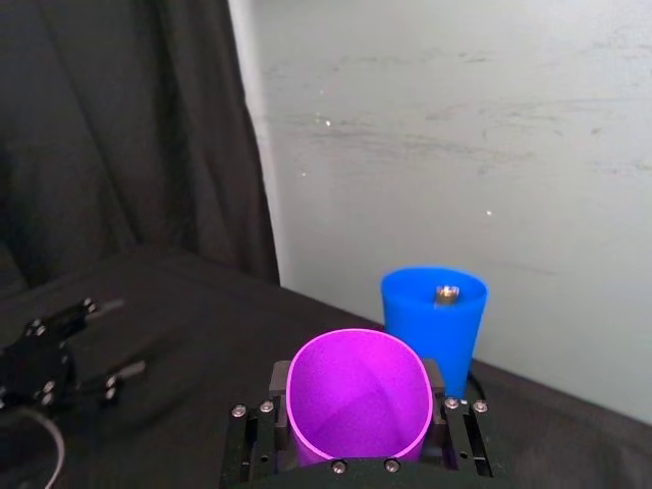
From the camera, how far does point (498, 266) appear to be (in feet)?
2.237

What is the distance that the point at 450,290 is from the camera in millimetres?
255

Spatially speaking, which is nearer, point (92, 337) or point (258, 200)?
point (92, 337)

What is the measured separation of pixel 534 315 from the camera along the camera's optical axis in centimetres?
67.7

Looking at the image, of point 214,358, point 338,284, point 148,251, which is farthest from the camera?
point 338,284

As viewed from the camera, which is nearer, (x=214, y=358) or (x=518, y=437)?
(x=518, y=437)

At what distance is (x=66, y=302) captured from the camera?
0.641m

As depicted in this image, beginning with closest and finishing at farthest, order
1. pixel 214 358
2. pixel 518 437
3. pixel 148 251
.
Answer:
pixel 518 437 → pixel 214 358 → pixel 148 251

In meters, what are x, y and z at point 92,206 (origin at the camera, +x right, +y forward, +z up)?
(-0.429, 0.734, 0.072)

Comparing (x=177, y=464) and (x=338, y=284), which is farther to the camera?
(x=338, y=284)

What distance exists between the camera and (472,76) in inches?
22.92

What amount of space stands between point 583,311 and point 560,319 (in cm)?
3.9

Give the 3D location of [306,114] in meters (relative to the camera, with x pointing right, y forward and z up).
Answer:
(-0.038, 0.808, 0.263)

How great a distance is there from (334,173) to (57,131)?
49.5cm

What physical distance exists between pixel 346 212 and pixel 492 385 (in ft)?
1.687

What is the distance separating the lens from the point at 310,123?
810mm

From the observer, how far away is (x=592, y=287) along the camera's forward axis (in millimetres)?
599

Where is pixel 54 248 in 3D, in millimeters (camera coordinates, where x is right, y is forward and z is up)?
(-483, 710, -5)

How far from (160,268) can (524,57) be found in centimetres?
65.6

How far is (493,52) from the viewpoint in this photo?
21.73 inches

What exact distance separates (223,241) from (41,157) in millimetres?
382

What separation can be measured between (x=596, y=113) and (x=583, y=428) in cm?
38.7

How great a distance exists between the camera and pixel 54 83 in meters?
0.643
